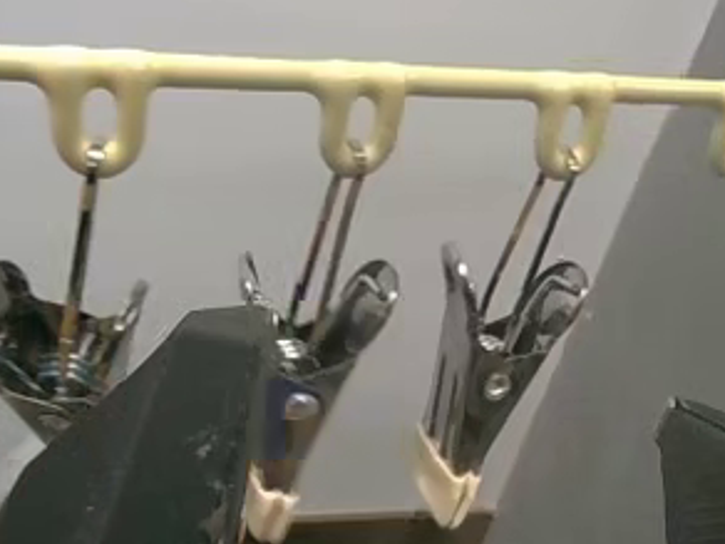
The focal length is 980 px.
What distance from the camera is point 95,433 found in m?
0.075

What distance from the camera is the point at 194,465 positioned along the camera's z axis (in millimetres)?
69

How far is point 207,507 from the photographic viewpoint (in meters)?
0.066

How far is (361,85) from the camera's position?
0.162 m

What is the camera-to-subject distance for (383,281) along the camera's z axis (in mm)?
186

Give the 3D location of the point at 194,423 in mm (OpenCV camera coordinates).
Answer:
(-12, 11, 73)

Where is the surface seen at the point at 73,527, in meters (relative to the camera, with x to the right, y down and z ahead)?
(-0.019, 0.017, 0.065)

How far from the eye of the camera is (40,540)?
65mm

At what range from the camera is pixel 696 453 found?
9.7 centimetres

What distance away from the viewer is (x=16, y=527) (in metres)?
0.067

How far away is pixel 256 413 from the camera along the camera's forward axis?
0.262ft
